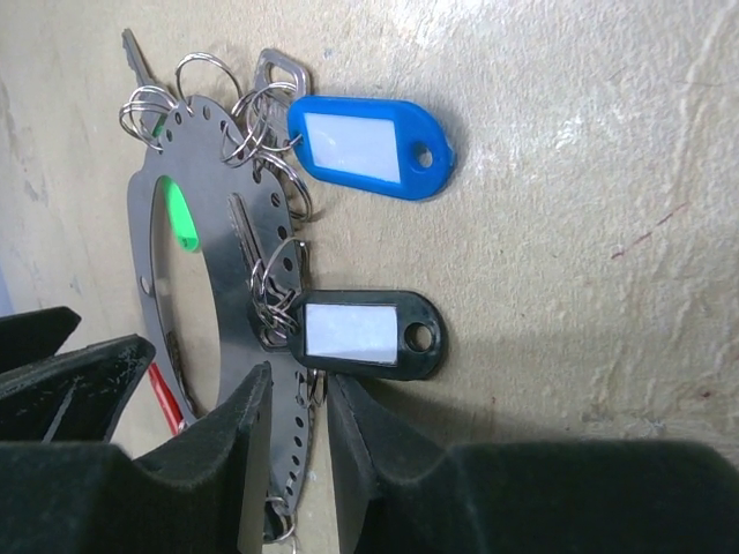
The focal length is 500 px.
Input: Treating the image as a 2D array with row 0 at the bottom, is the blue tag at column 374, row 149 in a lower-numbered row than the black-tagged key at column 371, row 334?
Output: no
Input: Which of the black-tagged key at column 371, row 334 or the blue tag at column 374, row 149 survives longer if the picture is cropped downward from its top?
Output: the black-tagged key
